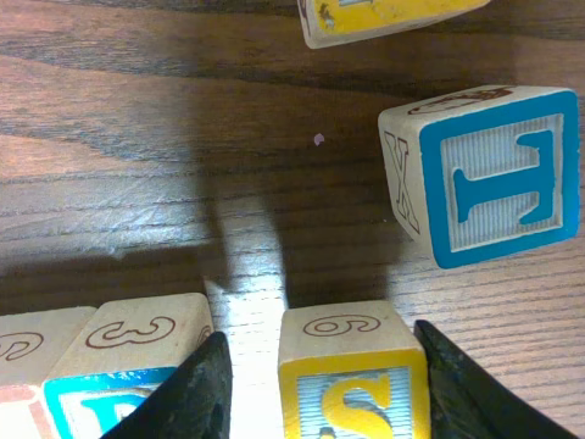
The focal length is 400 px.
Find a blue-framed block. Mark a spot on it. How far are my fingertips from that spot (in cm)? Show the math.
Where the fingertips would meet: at (309, 363), depth ~ 9.5 cm
Blue-framed block: at (549, 181), depth ~ 7.4 cm
Ahead = object depth - fingertip depth = 7.4 - 9.5 = -2.1 cm
Right of the fingertips ~ 4.5 cm
Down from the fingertips ~ -4.2 cm
Total distance = sqrt(ahead**2 + right**2 + down**2) = sqrt((-2.1)**2 + 4.5**2 + (-4.2)**2) = 6.5 cm
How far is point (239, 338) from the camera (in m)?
0.116
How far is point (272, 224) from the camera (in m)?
0.106
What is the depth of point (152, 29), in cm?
8.8
